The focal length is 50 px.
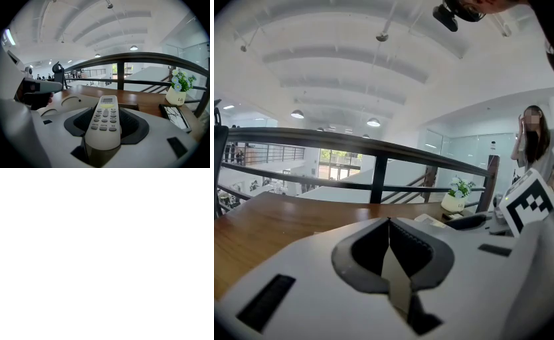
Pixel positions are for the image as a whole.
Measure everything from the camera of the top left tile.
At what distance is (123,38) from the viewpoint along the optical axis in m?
3.176

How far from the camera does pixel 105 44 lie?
13.881 ft

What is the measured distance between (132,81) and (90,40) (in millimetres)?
5230

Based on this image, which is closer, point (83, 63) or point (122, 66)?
point (122, 66)

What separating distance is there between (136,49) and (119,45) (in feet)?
7.412

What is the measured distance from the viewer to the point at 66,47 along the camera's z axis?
9.502 feet

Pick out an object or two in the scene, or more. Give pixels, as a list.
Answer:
- remote (106, 108)

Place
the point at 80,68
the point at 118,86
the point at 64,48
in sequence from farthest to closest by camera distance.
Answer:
the point at 64,48 > the point at 80,68 > the point at 118,86

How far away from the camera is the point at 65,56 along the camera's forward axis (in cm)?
316.4

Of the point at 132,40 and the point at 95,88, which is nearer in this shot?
the point at 95,88

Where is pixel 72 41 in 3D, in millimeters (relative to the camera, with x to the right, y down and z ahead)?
(-2739, -3468, 2946)

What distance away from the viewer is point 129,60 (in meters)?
0.343

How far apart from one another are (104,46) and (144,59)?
5.776 meters

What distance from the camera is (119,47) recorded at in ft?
14.793

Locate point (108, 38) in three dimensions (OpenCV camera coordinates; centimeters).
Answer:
(27.3, -371.2, 330.9)

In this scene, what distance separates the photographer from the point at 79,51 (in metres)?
3.966

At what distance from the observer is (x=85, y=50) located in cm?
436.0

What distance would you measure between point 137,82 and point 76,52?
5.341 meters
